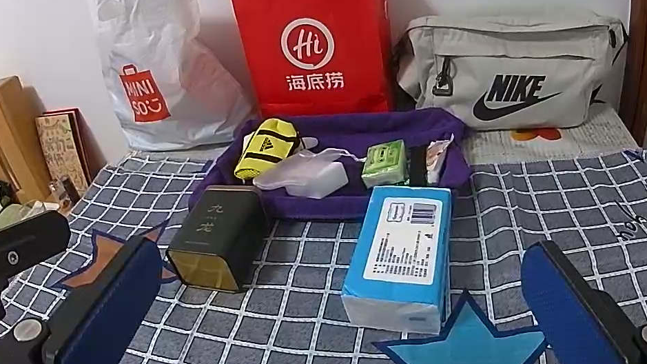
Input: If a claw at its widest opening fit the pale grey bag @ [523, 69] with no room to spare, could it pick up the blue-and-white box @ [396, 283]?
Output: yes
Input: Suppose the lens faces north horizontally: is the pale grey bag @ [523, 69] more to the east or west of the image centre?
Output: east
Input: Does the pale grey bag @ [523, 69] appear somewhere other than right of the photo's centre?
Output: no
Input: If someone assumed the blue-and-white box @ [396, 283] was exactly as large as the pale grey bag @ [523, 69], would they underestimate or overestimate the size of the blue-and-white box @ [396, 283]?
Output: overestimate
